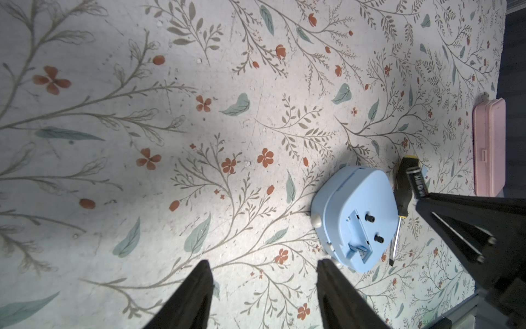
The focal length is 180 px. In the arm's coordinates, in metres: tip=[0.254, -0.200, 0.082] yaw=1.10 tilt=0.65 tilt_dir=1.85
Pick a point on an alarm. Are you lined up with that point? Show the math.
Alarm: at (355, 216)
Spot straight below the gripper: (224, 226)
Error right in the picture ≈ 0.120 m
Error up in the picture ≈ -0.002 m
Picture right, in the arm's axes = (cos(yaw), sin(yaw)) = (cos(1.10), sin(1.10)) = (0.454, 0.891)
Picture up, in the arm's axes = (-sin(yaw), cos(yaw)) = (-0.891, 0.454)
Move = error right · picture right + error up · picture up = 0.120 · (0.454, 0.891) + (-0.002) · (-0.891, 0.454) = (0.056, 0.106) m
Target = tip + move = (0.254, -0.200) + (0.056, 0.106) = (0.310, -0.094) m
Distance to move = √(0.056² + 0.106²) = 0.120 m
Lined up (within 0.02 m)? 0.120 ≥ 0.02, so no
